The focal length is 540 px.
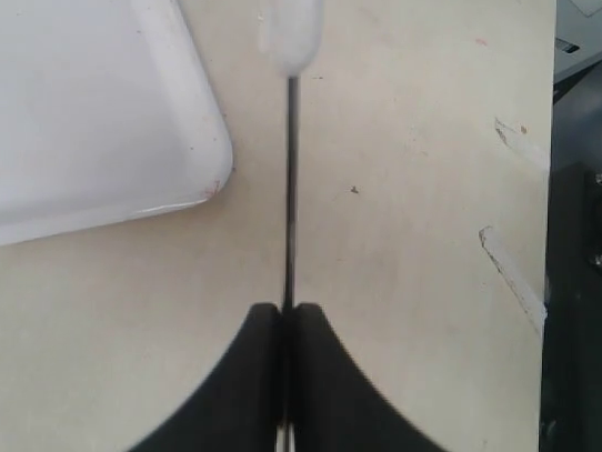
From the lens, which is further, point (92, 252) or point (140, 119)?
point (140, 119)

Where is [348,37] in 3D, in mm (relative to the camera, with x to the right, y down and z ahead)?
(30, -121, 346)

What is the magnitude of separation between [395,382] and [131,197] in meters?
0.151

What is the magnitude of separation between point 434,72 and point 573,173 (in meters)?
0.123

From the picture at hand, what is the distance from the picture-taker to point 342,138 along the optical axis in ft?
1.014

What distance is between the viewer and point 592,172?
394 millimetres

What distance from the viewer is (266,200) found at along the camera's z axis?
264 mm

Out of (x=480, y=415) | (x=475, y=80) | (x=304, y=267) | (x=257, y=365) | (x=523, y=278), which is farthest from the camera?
(x=475, y=80)

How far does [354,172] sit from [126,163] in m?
0.129

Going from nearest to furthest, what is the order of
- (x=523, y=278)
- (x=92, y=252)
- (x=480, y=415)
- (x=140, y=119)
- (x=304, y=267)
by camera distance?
1. (x=92, y=252)
2. (x=140, y=119)
3. (x=304, y=267)
4. (x=480, y=415)
5. (x=523, y=278)

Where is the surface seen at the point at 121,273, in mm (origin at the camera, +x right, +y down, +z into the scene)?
(-70, 19, 213)

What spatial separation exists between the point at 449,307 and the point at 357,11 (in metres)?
0.200

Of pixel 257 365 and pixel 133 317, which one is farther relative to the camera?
pixel 133 317

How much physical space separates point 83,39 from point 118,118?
0.041m

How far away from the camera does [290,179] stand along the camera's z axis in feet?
0.899

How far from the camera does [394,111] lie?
0.344m

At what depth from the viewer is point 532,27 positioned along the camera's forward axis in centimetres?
49.5

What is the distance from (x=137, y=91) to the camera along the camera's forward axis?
24.5 centimetres

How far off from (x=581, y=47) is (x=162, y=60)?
4.664 feet

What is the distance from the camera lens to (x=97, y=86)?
235mm

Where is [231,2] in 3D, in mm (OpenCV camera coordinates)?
(-39, -125, 300)

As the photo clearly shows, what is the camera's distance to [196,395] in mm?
81

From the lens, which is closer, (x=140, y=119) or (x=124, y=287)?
(x=124, y=287)
